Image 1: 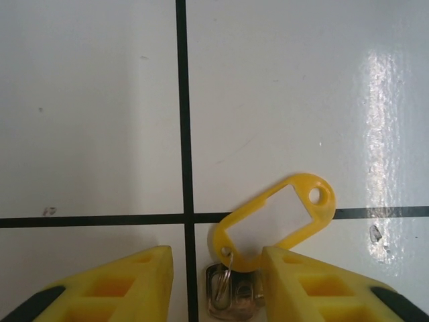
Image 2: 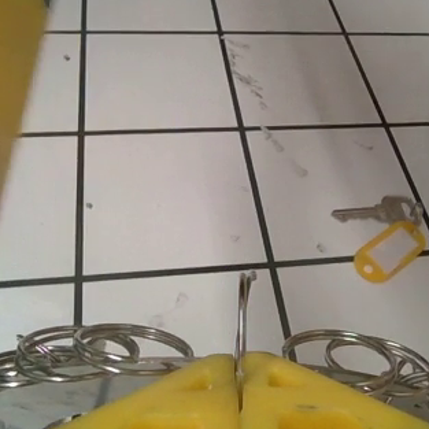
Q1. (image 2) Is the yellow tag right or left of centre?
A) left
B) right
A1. B

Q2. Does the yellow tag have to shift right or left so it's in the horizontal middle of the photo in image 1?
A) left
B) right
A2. A

